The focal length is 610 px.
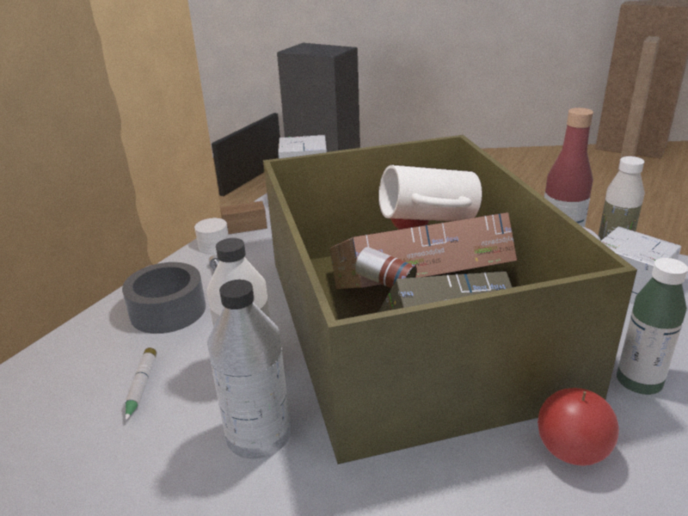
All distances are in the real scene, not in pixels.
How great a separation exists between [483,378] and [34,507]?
1.458 feet

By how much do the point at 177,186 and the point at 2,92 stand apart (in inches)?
16.08

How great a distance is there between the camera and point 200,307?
82.7 cm

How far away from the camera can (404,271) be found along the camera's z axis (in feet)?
2.17

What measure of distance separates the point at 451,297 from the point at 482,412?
120 mm

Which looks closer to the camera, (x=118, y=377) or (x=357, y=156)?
(x=118, y=377)

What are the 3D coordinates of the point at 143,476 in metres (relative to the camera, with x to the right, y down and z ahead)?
(-0.198, 0.215, 0.604)

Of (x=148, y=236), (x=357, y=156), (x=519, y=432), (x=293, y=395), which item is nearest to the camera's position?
(x=519, y=432)

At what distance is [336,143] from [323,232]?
1.71 m

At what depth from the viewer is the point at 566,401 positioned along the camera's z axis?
57.9 centimetres

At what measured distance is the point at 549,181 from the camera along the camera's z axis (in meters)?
0.84

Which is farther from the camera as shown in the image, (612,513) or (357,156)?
(357,156)

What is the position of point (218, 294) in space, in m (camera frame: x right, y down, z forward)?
(-0.133, 0.039, 0.646)

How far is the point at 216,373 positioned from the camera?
575 millimetres

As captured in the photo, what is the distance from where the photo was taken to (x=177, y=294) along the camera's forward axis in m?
0.79

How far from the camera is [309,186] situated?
0.88 m

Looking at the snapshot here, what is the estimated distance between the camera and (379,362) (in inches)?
21.82
